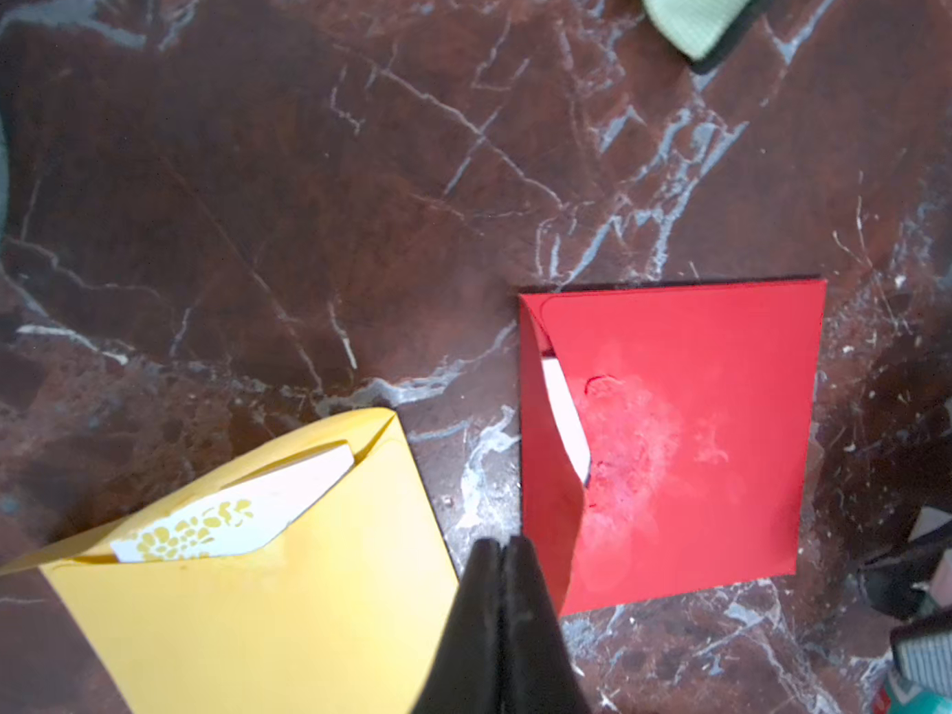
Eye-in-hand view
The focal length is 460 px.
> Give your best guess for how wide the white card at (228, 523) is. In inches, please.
About 0.8 in
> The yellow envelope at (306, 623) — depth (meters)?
About 0.151 m
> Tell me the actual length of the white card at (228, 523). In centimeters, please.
About 6.4 cm
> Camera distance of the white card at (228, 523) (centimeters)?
About 14.0 cm
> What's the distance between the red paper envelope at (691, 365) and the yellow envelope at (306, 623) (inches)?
About 5.9 in
